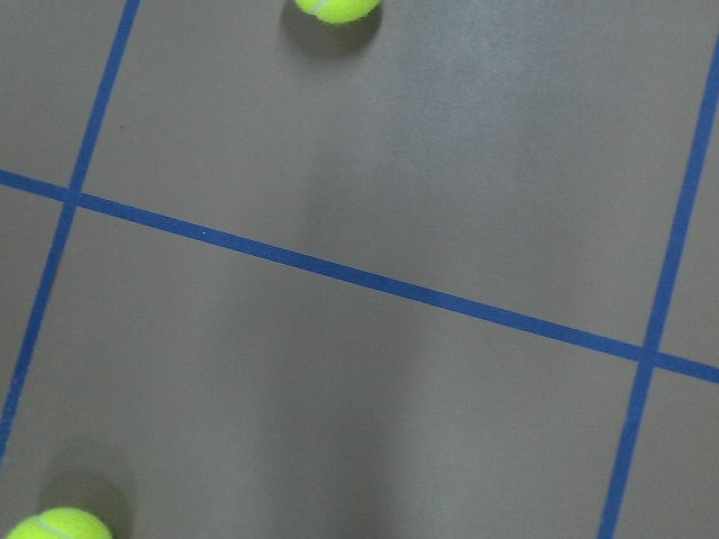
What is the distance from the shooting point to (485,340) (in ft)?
1.105

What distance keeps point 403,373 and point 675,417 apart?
0.172 meters

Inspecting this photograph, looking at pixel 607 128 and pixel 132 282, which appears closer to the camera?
pixel 607 128

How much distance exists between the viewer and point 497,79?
13.49 inches

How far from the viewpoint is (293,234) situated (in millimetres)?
351

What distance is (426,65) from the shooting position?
34.7 cm

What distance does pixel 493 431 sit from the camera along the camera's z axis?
334 millimetres

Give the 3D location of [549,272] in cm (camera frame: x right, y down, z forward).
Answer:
(12.3, 0.3, 33.5)

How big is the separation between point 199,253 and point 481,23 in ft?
0.804

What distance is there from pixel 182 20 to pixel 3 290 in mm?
230

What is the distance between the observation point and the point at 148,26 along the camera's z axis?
36.6cm

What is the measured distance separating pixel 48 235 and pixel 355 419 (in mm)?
251

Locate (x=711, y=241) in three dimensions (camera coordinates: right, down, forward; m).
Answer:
(0.222, -0.016, 0.326)

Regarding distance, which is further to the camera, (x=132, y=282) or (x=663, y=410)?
(x=132, y=282)

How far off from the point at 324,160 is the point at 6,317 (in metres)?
0.252

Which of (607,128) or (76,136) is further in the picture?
(76,136)

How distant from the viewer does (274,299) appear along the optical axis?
0.350 meters

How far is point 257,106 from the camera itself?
1.170ft

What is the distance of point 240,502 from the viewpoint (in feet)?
1.137

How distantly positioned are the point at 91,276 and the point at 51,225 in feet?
0.158

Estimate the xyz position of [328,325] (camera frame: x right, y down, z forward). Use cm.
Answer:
(-2.1, 3.8, 34.6)
